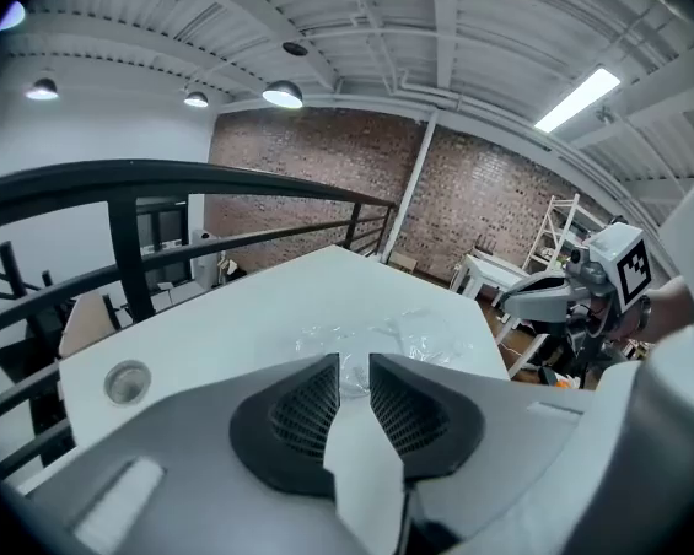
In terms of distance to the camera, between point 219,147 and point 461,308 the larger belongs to point 219,147.
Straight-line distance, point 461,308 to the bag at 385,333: 0.3 m.
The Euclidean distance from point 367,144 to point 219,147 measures 4.3 m.
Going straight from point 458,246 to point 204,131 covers 6.5 m.
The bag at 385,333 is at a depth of 0.4 m.
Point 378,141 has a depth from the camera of 2.6 m.
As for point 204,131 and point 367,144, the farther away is point 204,131.
